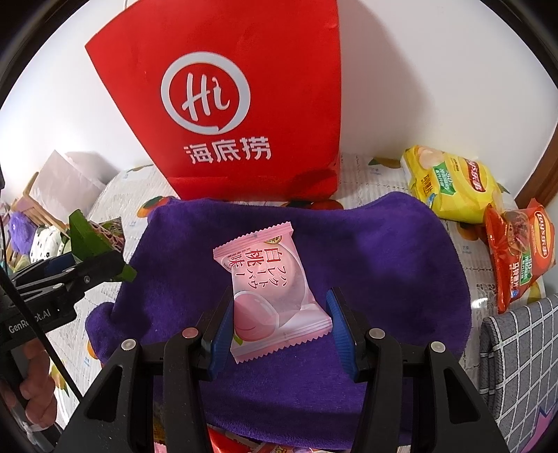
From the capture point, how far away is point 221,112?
6.17 inches

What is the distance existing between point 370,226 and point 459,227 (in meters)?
0.150

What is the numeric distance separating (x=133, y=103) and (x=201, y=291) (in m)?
0.211

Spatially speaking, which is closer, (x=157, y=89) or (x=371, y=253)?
(x=157, y=89)

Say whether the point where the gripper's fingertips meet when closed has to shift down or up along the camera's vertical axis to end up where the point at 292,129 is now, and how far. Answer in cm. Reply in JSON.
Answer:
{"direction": "up", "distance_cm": 12.9}

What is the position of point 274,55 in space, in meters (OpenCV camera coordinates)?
(-0.006, -0.127, 0.110)

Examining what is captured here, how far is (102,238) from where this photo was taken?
121mm

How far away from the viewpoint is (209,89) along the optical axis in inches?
5.36

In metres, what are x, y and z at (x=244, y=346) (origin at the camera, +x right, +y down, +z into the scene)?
(-0.019, 0.055, 0.097)

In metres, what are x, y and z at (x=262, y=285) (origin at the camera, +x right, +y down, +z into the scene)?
(-0.011, 0.026, 0.112)

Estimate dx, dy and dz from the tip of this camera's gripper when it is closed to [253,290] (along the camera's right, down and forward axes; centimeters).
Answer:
(-1.7, -0.8, -2.0)

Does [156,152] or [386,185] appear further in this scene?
[386,185]

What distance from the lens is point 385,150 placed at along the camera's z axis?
0.287 meters

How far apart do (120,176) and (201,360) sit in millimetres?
504

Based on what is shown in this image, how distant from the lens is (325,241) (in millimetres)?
214

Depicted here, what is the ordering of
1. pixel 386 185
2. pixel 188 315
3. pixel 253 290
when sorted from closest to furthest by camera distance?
pixel 253 290 < pixel 188 315 < pixel 386 185

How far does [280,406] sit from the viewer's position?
142mm

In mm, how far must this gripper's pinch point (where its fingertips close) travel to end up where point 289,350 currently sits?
76

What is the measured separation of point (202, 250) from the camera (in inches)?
9.12

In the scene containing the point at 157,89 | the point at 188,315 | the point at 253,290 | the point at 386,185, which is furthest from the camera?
the point at 386,185

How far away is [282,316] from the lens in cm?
10.2

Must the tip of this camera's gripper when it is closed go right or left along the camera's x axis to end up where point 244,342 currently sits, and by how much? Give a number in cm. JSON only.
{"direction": "left", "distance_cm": 2.0}

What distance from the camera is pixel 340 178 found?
282mm

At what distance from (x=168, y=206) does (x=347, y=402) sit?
0.290m

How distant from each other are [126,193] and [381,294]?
0.455 metres

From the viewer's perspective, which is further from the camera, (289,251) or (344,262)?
(344,262)

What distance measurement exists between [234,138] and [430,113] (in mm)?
268
